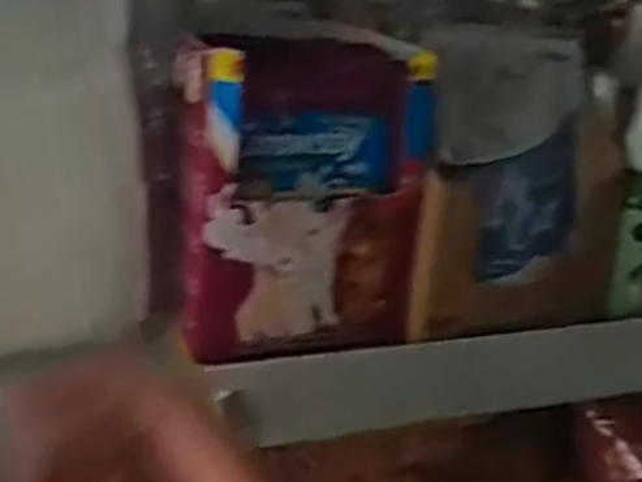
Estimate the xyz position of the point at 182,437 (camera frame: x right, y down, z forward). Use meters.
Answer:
(-0.034, 0.048, 0.221)

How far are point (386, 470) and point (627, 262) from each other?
21.5 centimetres

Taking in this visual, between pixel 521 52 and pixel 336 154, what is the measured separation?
94mm

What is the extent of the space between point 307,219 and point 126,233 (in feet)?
0.230

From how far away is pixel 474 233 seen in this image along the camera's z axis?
1.196 feet

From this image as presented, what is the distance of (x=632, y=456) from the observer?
23.96 inches

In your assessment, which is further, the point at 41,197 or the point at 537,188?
the point at 537,188

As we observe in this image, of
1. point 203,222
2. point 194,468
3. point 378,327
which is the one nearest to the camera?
point 194,468

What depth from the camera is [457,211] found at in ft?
1.187

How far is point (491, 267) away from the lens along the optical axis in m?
0.383

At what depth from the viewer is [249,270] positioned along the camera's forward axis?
34.3cm

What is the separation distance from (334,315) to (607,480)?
338mm

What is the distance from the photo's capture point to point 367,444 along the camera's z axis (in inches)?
21.21

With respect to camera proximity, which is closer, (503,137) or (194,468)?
(194,468)

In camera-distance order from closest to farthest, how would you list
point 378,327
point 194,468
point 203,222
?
1. point 194,468
2. point 203,222
3. point 378,327

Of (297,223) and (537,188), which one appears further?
(537,188)

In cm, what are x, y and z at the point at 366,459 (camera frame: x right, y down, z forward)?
(2.7, 12.9, 54.1)

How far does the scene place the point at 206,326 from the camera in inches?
13.86

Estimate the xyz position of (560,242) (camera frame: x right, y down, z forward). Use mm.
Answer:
(103, 1, 394)

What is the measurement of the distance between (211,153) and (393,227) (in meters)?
0.082

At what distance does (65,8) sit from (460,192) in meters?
0.166

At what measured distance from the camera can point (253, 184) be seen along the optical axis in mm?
341

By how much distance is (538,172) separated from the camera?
39.3cm
